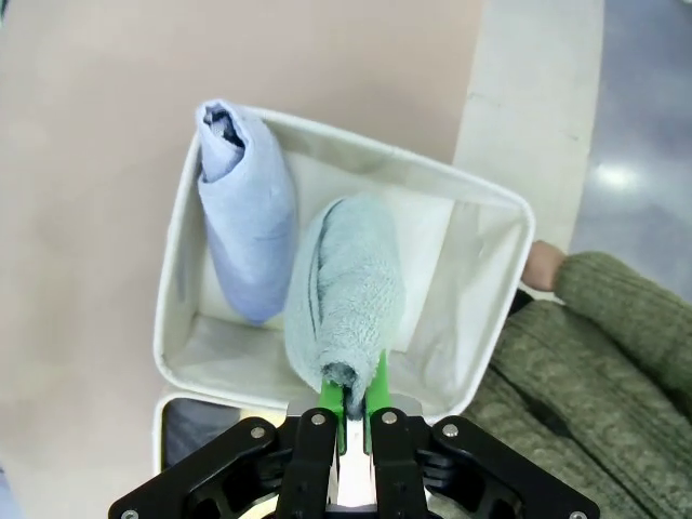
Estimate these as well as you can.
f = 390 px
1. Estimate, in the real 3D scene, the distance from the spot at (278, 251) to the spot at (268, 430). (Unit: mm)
about 226 mm
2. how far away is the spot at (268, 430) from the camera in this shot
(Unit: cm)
about 10.0 cm
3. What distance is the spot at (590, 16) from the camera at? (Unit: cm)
about 127.2 cm
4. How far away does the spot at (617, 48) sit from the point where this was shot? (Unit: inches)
about 52.7 in
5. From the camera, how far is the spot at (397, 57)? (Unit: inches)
about 15.2 in
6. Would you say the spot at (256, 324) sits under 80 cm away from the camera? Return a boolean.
true
